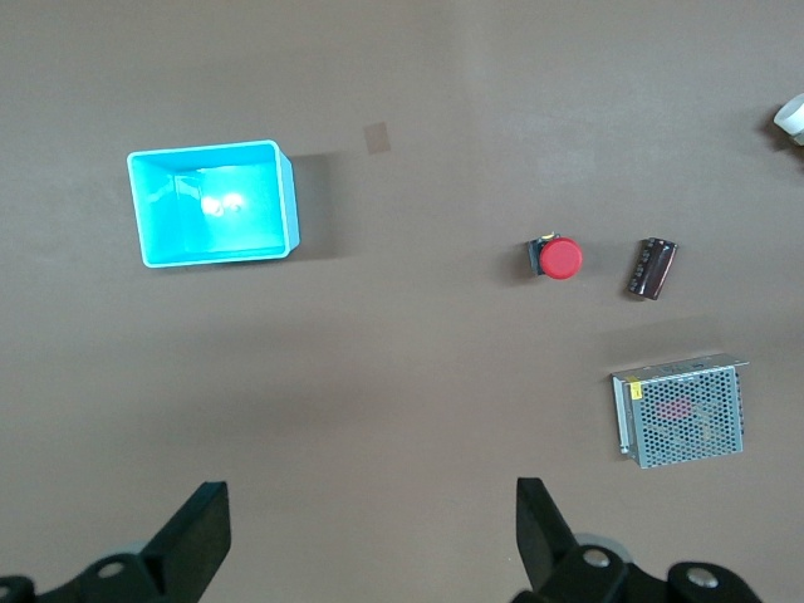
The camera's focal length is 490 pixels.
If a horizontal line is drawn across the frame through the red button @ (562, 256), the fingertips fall below it.
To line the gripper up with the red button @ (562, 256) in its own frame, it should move 154 millimetres right and 83 millimetres up.
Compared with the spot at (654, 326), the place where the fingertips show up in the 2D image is lower.
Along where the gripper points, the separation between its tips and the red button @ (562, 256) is 293 millimetres.
